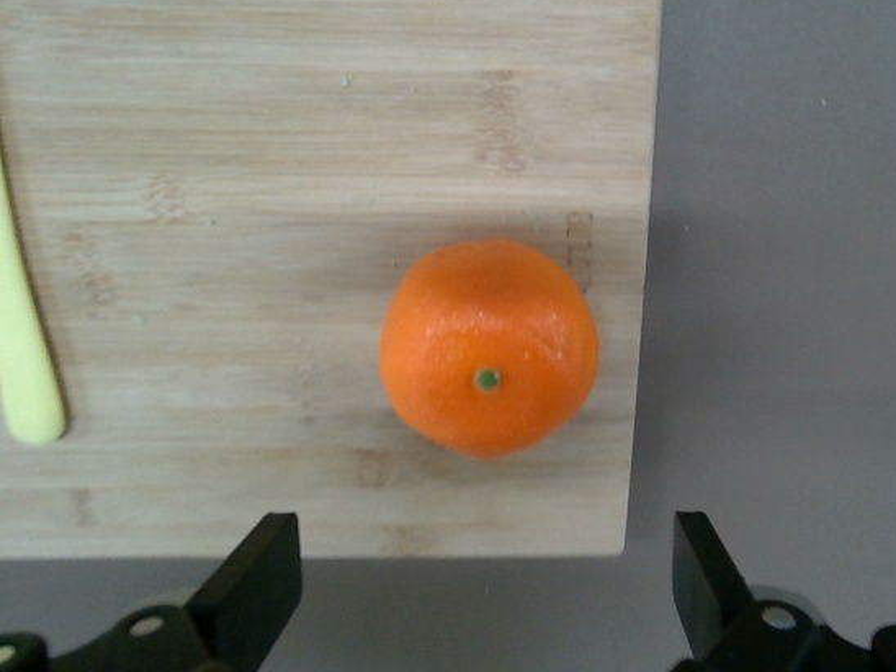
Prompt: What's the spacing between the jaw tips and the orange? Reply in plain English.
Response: Distance from the claw tips to the orange is estimated at 0.049 m.

